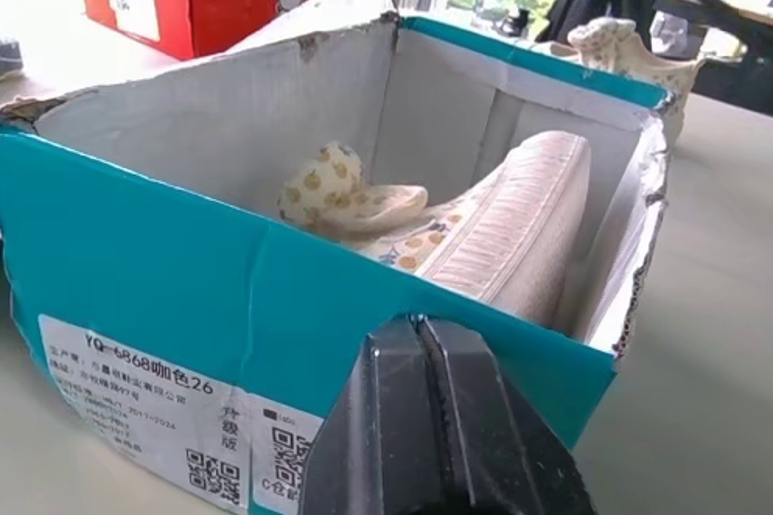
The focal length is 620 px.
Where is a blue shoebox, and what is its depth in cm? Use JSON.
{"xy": [195, 324], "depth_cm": 12.7}
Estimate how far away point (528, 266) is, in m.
0.161
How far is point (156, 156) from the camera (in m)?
0.177
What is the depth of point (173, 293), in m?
0.125
